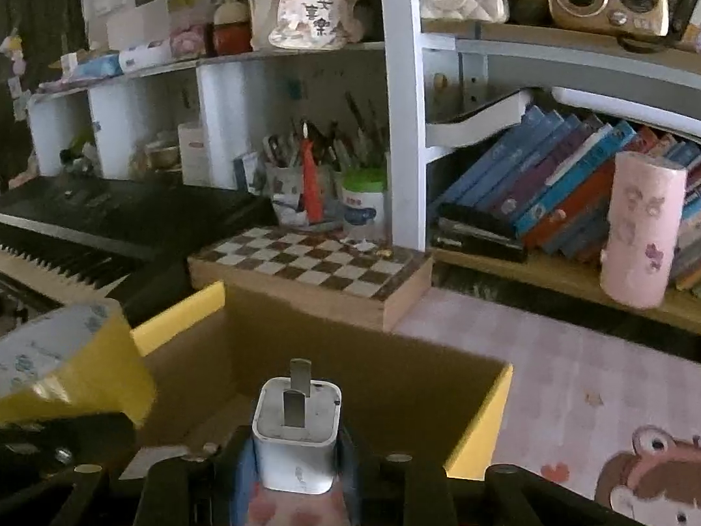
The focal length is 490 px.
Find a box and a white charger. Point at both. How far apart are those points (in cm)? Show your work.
Box: at (212, 350), depth ≈ 39.9 cm
White charger: at (298, 412), depth ≈ 11.9 cm
Difference in the image plane ≈ 6.8 cm
Depth difference = 39.9 - 11.9 = 28.0 cm
Distance = √(difference in the image plane² + depth difference²) = √(6.8² + 28.0²) = 28.8 cm
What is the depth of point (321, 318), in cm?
34.0
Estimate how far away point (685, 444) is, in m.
0.318
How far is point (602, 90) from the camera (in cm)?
51.3
